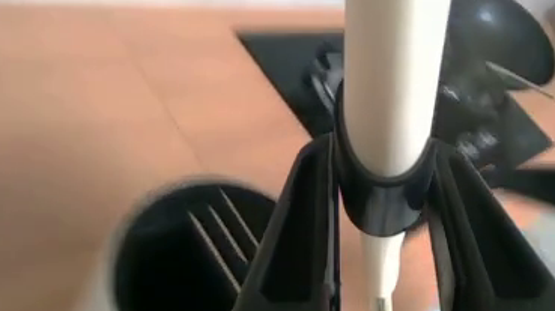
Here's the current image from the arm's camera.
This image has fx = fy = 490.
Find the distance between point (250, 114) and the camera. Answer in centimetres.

66.5 cm

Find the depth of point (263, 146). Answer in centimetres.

64.1 cm

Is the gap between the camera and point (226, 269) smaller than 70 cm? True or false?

True

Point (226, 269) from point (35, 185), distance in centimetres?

27.0 cm

